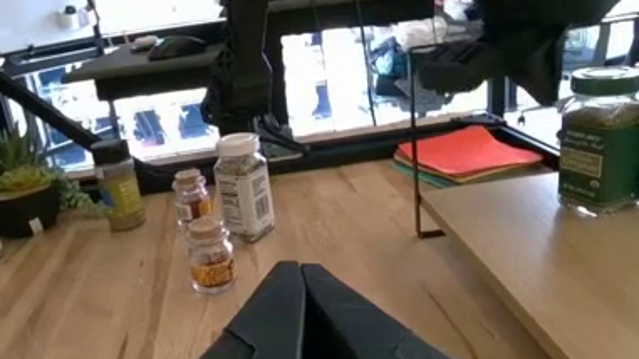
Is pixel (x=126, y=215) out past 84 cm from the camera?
No
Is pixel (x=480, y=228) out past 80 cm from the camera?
No
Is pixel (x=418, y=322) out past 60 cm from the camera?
No
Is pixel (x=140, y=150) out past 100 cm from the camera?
No
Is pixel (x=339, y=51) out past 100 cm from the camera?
No
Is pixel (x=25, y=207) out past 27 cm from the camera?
Yes
